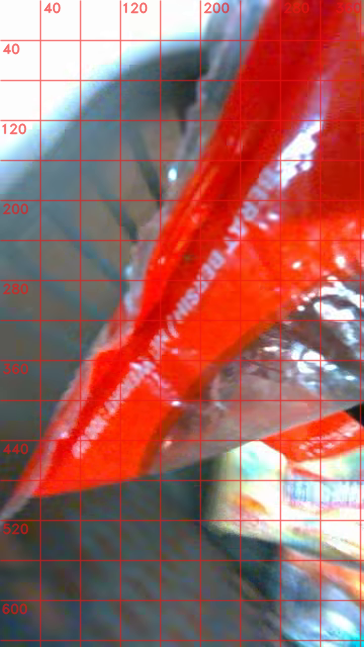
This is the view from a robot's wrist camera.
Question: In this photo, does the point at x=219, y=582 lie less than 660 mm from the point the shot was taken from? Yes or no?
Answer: Yes.

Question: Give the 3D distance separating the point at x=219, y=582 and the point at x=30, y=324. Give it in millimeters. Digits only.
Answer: 264

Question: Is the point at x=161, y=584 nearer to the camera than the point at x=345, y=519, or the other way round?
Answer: point at x=161, y=584

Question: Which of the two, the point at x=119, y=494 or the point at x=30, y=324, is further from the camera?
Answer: point at x=119, y=494

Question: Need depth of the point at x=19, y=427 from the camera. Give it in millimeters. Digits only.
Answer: 247

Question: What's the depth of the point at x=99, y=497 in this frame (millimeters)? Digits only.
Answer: 258

